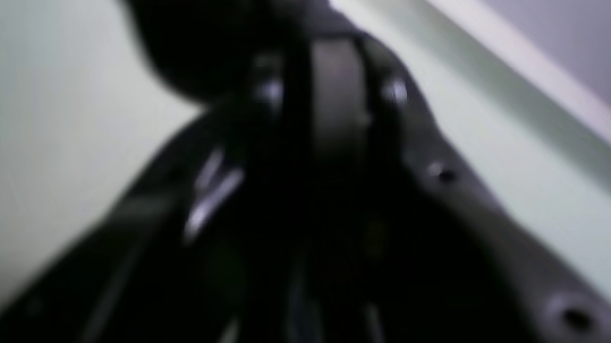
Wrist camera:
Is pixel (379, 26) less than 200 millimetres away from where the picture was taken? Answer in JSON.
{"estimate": false}

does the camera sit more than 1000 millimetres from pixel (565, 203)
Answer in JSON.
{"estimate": false}

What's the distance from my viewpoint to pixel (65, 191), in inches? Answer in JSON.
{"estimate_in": 11.9}

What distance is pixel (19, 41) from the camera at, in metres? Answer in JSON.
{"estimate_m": 0.323}

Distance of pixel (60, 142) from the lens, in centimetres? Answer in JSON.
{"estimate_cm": 31.2}

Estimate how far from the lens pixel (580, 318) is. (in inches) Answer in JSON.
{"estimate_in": 2.6}

